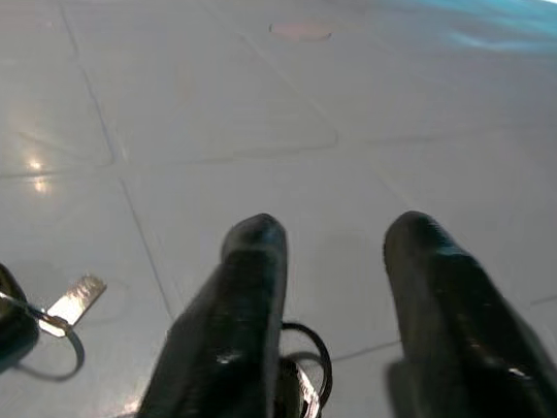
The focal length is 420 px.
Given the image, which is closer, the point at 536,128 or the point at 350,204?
the point at 350,204

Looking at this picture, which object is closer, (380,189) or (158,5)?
(380,189)

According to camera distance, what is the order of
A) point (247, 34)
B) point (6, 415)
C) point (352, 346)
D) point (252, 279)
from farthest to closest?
point (247, 34) > point (352, 346) > point (6, 415) > point (252, 279)

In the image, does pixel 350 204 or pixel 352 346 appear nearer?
pixel 352 346

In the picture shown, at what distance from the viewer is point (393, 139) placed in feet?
0.73

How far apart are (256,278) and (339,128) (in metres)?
0.17

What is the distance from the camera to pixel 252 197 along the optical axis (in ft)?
0.58

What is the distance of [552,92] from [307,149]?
22.3 cm

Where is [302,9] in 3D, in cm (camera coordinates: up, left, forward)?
(17.5, -2.1, 36.6)

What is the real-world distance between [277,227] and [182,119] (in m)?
0.12

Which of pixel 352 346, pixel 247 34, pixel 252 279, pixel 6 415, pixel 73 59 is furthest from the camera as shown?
pixel 247 34

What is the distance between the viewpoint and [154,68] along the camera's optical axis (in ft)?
0.82

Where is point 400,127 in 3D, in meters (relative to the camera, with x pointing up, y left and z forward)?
(0.046, -0.070, 0.234)

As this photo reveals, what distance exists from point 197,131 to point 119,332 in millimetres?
111

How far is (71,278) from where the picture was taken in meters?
0.14

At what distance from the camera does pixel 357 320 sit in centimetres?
13.3

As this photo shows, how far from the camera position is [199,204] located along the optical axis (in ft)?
0.56

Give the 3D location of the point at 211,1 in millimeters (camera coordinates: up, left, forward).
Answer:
(173, 55, 351)

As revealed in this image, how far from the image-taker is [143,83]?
0.776 ft

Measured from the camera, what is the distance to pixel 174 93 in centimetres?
23.2

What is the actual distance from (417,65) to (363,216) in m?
0.18

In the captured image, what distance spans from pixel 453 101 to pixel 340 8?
17.1cm

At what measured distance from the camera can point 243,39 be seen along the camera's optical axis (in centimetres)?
29.9
